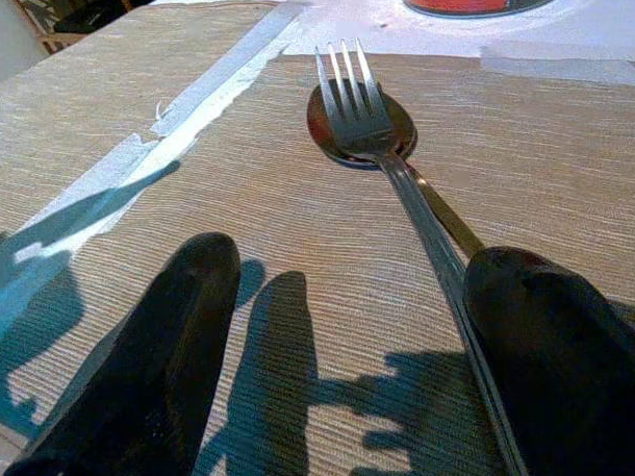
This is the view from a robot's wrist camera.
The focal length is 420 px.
* **the point at x=219, y=306-to-point at x=561, y=108 depth gap:** 8.2 cm
* **farthest of the point at x=616, y=230 and the point at x=69, y=181:** The point at x=69, y=181
* **the point at x=69, y=181 ↔ the point at x=164, y=120 distance:** 5.8 cm
